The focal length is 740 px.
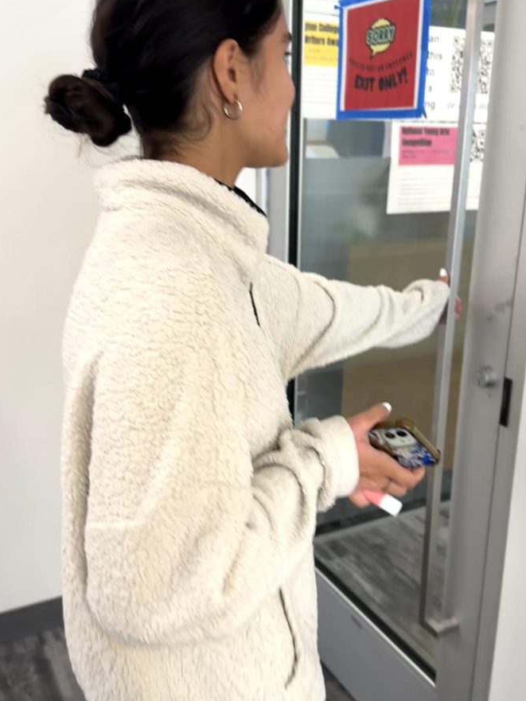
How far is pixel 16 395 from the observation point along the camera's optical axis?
6.93 ft

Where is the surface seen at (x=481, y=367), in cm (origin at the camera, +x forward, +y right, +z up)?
(134, 40, -3)

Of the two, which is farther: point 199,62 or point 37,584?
point 37,584

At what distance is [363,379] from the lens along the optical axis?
1.93 meters

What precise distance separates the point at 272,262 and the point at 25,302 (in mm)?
1080

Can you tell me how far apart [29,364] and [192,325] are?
1.49m

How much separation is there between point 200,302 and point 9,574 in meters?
1.77

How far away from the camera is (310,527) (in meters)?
0.82

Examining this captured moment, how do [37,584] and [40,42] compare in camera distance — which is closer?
[40,42]

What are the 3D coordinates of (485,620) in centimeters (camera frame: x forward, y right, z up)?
(142, 43, -53)

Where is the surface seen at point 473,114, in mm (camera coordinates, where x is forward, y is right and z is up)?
(1250, 356, 399)

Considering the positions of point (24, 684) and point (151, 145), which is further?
point (24, 684)

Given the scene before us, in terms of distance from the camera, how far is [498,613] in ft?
4.52

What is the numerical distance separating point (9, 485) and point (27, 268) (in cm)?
63

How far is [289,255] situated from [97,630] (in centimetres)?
136

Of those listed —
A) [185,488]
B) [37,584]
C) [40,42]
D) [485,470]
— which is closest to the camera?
[185,488]

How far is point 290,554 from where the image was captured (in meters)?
0.79

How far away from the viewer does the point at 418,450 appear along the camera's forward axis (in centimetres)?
93

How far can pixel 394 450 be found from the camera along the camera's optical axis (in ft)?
3.02

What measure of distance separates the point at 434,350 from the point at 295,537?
877mm

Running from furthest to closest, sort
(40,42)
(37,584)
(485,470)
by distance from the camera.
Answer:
(37,584)
(40,42)
(485,470)

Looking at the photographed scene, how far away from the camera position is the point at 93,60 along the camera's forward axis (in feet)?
3.04

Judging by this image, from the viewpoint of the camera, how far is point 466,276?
1405 mm
